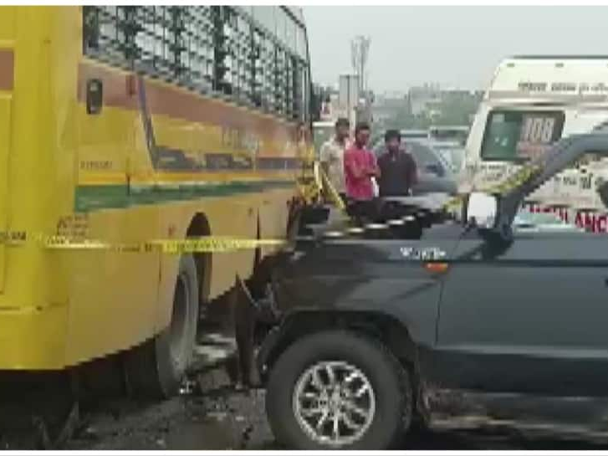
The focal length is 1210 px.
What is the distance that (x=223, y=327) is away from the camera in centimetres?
1043

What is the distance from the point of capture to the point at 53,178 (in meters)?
5.73

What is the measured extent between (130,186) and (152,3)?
3.90 ft

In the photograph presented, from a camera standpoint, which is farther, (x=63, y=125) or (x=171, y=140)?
(x=171, y=140)

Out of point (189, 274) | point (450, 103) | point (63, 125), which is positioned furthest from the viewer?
point (450, 103)

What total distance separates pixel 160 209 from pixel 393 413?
202 cm

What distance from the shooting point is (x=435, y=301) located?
6121mm

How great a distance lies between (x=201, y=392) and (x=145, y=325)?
1.23m

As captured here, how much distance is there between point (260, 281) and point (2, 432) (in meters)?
1.79

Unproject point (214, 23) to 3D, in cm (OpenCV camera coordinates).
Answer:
(-65, -149, 881)

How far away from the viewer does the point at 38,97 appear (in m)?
5.68

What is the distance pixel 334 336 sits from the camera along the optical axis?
6.31 metres

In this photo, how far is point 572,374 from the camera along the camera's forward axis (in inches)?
233

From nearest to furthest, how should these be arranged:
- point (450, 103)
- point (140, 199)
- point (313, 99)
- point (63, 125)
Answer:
point (63, 125)
point (140, 199)
point (313, 99)
point (450, 103)

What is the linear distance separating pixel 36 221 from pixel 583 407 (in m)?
2.79

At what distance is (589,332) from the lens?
591 cm

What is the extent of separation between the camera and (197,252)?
335 inches

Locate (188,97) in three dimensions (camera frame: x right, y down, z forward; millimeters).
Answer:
(-762, -861, 7972)

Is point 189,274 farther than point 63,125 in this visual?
Yes

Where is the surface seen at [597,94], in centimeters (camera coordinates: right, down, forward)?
(364, -165, 1503)

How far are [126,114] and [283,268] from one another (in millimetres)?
1214

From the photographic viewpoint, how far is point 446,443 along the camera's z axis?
6.80m
